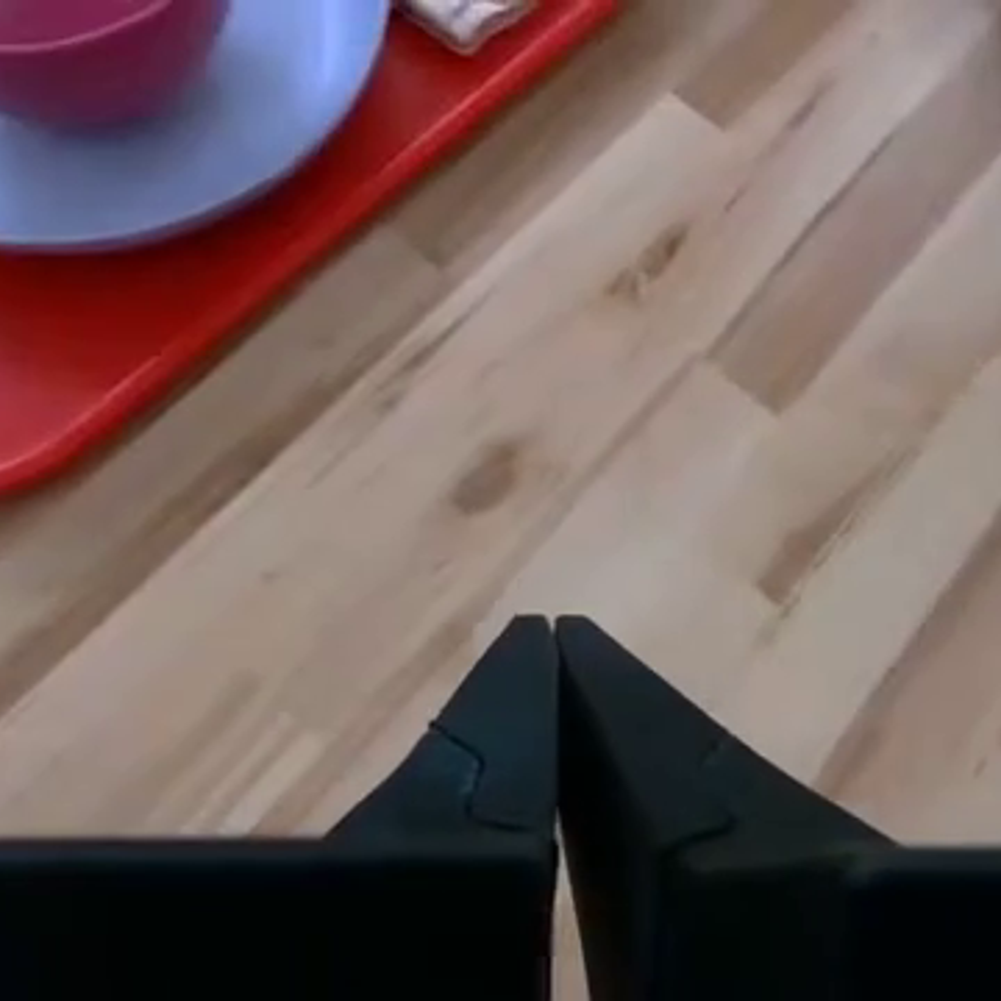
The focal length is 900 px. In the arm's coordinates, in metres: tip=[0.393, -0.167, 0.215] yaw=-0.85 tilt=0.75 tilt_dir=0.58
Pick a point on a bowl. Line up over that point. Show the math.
Bowl: at (48, 59)
Spot straight below the gripper: (432, 801)
Offset right in the picture ≈ -0.137 m
Offset up in the picture ≈ 0.223 m
Picture right, in the arm's axes = (cos(yaw), sin(yaw)) = (cos(-0.85), sin(-0.85)) = (0.660, -0.751)
Picture up, in the arm's axes = (-sin(yaw), cos(yaw)) = (0.751, 0.660)
Move = offset right * picture right + offset up * picture up = -0.137 * (0.660, -0.751) + 0.223 * (0.751, 0.660) = (0.077, 0.250) m
Target = tip + move = (0.393, -0.167) + (0.077, 0.250) = (0.470, 0.083) m
Length of the move = sqrt(0.077^2 + 0.250^2) = 0.262 m
Lined up before the move (within 0.02 m)? 0.262 >= 0.02, so no
